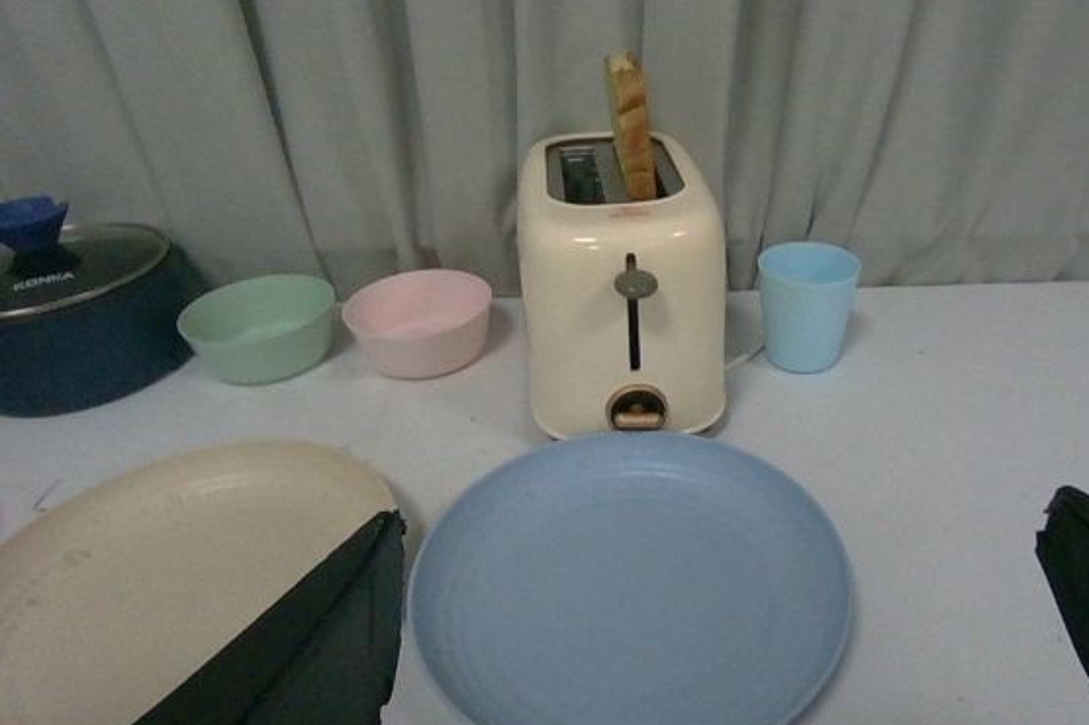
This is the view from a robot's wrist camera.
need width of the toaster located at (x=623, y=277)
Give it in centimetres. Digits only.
13
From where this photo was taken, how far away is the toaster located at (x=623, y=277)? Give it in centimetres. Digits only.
44
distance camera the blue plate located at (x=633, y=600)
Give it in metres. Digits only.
0.41
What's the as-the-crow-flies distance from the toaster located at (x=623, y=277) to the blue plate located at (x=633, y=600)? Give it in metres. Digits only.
0.18
